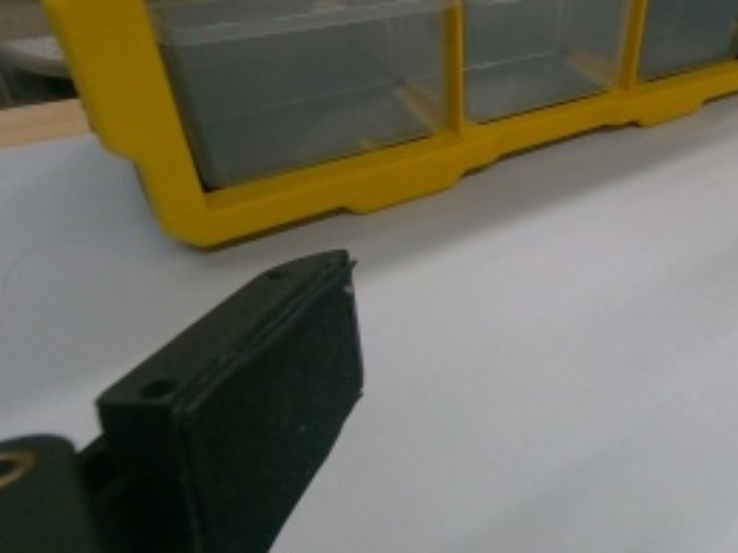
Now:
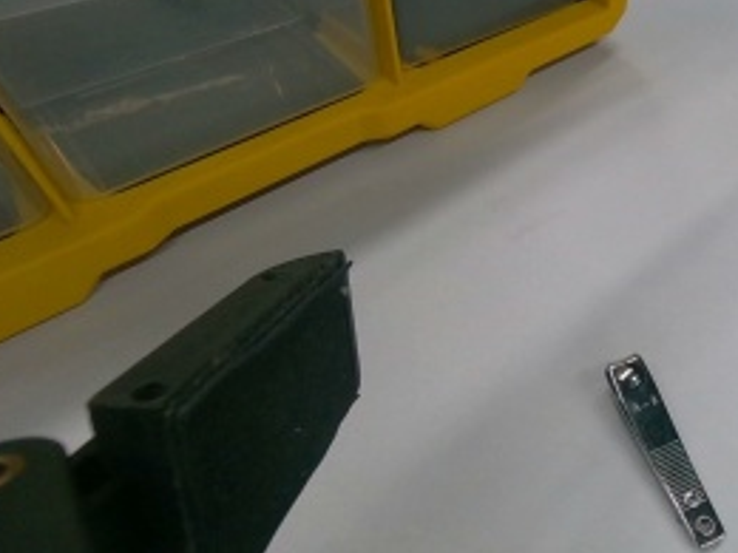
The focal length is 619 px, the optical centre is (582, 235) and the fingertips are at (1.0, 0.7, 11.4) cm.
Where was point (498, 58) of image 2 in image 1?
[688, 85]
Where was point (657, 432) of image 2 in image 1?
out of view
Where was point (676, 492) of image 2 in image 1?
out of view
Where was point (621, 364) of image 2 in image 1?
out of view
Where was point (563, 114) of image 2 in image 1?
[727, 129]
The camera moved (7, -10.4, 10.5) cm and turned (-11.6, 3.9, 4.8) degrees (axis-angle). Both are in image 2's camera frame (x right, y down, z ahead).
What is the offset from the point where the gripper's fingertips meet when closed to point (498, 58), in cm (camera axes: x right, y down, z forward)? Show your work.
In image 1: (688, 85)
Lens distortion: small
With the camera's turn undone = (688, 85) rotated by (11.6, -3.9, -4.8) degrees = (632, -62)
Parallax in x = 632 - 498 = 134 px
Pixels from centre = 632 - 582 = 50 px
Depth = (focal length · move right - pixels from centre · move ahead) / parallax = (619 · 7 - 50 · 10.5) / 134 = (4333 - 525) / 134 = 3808 / 134 = 28.4 cm
Right of the camera = (x - centre x) · depth / focal length = (498 - 582) · 28.4 / 619 = -3.9 cm
Down from the camera = (y - centre y) · depth / focal length = (58 - 235) · 28.4 / 619 = -8.1 cm
Offset = (right, down, depth) - fingertips = (-3.9, -8.1, 28.4) - (1.0, 0.7, 11.4) = (-4.9, -8.8, 17.0) cm
Is that point where the fingertips would close? no
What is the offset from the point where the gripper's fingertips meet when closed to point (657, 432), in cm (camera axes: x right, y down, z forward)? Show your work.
In image 1: out of view, so can't triangulate
Depth ≈ 18.2 cm
Right of the camera = (x - centre x) · depth / focal length = (657 - 582) · 18.2 / 619 = 2.2 cm
Down from the camera = (y - centre y) · depth / focal length = (432 - 235) · 18.2 / 619 = 5.8 cm
Offset = (right, down, depth) - fingertips = (2.2, 5.8, 18.2) - (1.0, 0.7, 11.4) = (1.2, 5.1, 6.8) cm
Is that point where the fingertips would close? no
